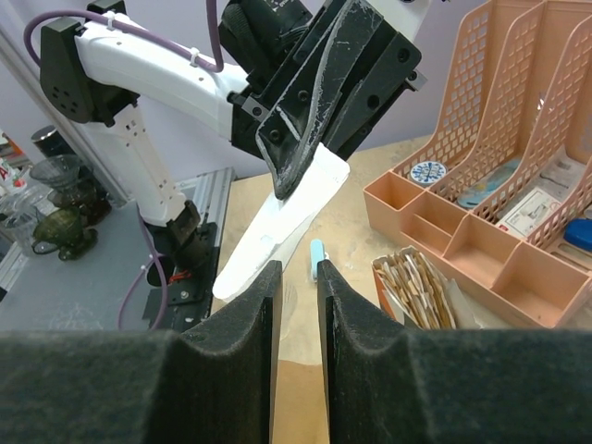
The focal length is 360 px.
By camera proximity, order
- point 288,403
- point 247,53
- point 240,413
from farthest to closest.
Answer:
1. point 247,53
2. point 288,403
3. point 240,413

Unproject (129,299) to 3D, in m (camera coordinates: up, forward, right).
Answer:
(-0.140, 0.697, -0.335)

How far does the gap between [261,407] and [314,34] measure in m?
0.212

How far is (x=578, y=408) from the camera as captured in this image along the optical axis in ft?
0.099

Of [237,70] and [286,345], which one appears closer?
[237,70]

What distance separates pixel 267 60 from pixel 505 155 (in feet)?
1.820

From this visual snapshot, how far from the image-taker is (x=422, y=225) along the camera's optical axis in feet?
1.890

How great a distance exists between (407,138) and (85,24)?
26.77 inches

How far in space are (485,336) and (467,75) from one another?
698mm

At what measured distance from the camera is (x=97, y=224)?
90.8cm

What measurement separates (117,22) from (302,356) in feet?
1.551

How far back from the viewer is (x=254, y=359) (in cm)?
6.9

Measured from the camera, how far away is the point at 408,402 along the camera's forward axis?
36mm

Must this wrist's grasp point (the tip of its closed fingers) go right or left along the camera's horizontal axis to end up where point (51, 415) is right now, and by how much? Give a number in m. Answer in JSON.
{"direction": "left", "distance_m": 0.020}

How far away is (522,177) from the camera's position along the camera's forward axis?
0.567 metres

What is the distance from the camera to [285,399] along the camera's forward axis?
0.891 feet

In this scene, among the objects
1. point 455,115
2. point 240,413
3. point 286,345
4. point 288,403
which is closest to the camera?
point 240,413

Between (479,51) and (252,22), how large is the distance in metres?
0.496

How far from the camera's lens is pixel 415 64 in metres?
0.214

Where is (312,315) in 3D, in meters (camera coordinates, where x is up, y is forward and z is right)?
(-0.141, 0.575, 0.016)

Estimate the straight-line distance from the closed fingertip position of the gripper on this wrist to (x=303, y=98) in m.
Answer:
0.123

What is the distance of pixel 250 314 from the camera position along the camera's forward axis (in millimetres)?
89

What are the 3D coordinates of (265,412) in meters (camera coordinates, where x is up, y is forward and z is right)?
(-0.045, 0.087, -0.009)

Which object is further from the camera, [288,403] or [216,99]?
[216,99]

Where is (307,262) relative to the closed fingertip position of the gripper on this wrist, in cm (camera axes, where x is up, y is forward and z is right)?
(-4.8, 50.6, 1.1)

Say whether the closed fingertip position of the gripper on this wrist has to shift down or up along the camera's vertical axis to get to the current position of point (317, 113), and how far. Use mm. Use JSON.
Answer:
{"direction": "up", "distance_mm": 80}

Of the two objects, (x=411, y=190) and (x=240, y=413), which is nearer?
(x=240, y=413)
